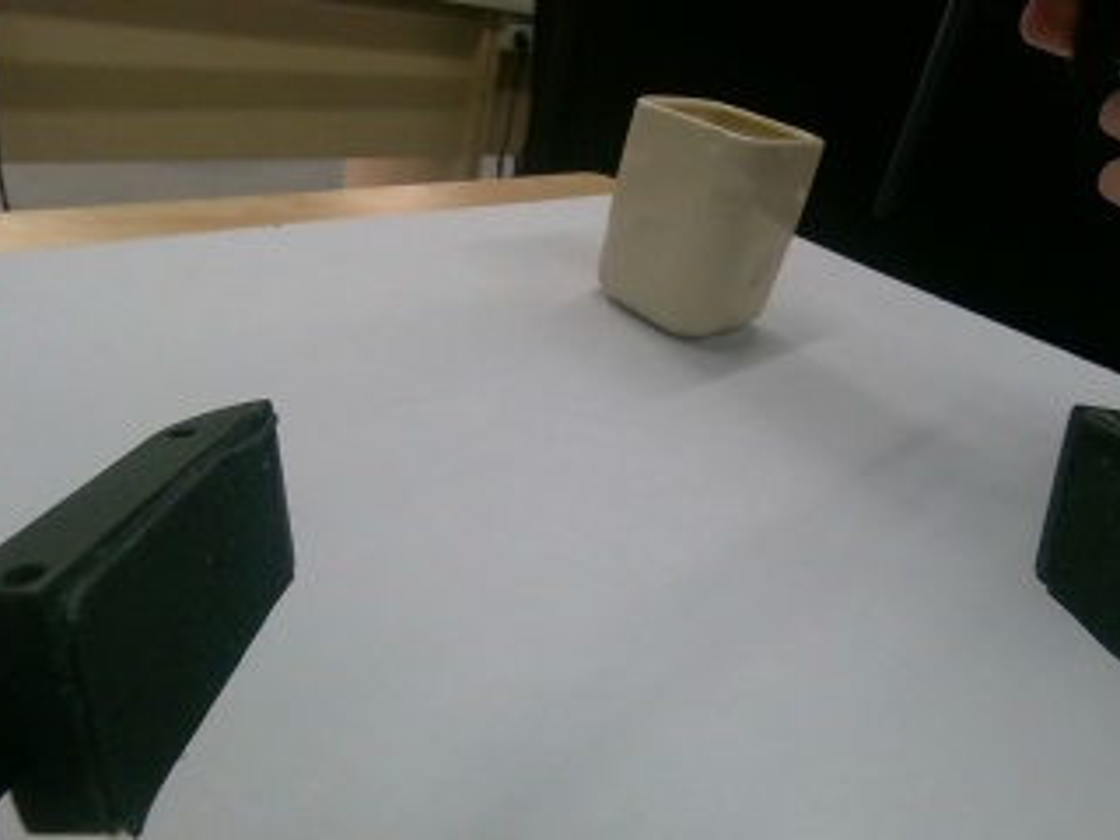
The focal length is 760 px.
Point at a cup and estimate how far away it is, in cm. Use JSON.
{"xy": [715, 173], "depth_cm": 36.3}
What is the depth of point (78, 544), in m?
0.061
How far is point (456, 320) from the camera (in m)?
0.375
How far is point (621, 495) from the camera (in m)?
0.285
